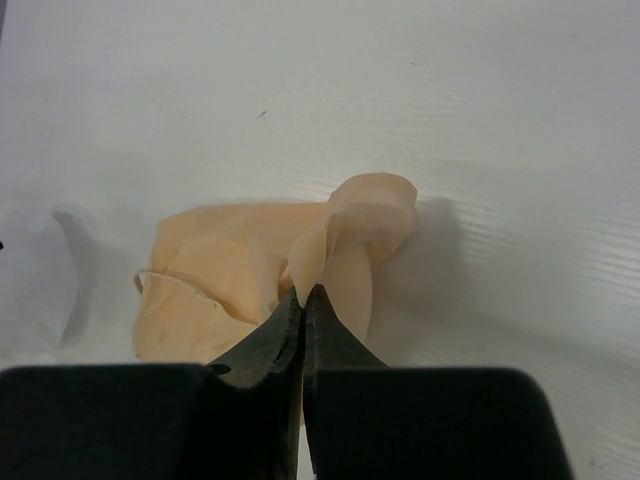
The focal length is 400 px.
Query: Which sits closer to the camera, the surface at column 108, row 223 or the surface at column 494, row 355, in this frame? Tell me briefly.
Result: That's the surface at column 494, row 355.
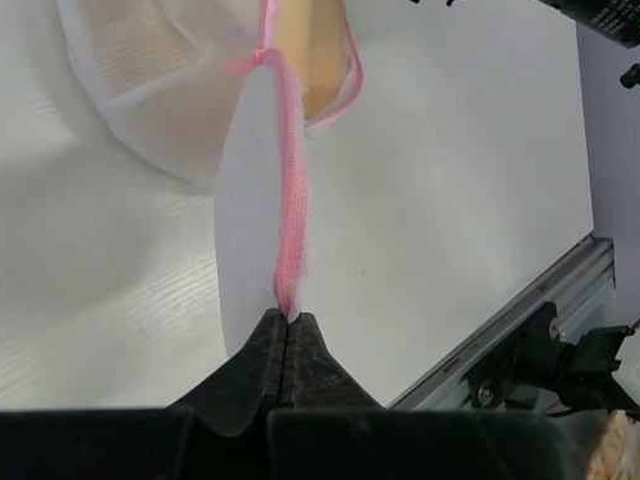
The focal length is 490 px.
Query: Which sits closer to the camera, the surface at column 150, row 103 or the surface at column 525, row 304, in this frame? Tell me briefly.
Result: That's the surface at column 150, row 103.
